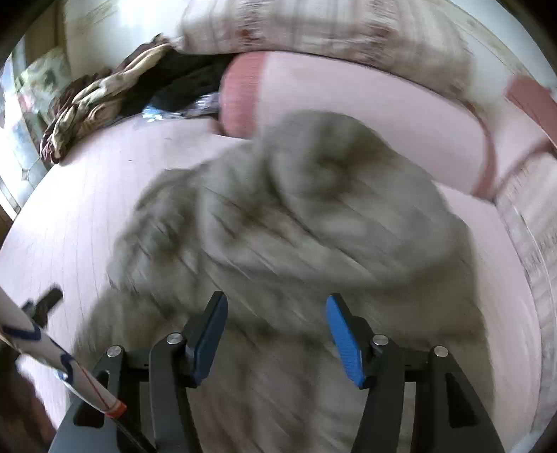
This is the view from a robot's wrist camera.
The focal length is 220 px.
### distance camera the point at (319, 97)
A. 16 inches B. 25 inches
A

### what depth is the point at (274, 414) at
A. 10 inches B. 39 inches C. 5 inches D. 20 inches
C

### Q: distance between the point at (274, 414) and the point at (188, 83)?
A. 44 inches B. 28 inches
B

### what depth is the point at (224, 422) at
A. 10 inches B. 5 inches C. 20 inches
B

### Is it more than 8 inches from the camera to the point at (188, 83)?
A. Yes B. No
A

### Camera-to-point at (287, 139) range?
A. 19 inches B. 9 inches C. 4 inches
B

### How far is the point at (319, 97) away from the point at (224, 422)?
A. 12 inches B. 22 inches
B

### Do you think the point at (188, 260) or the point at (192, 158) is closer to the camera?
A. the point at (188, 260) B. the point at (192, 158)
A

